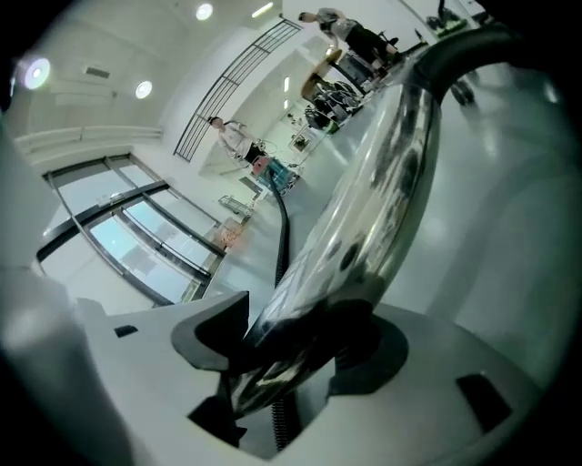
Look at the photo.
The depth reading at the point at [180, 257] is 2.22 m.
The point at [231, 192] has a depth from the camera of 5.05 m.
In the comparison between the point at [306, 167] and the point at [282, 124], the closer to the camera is the point at [306, 167].
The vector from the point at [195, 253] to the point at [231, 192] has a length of 3.17 m.
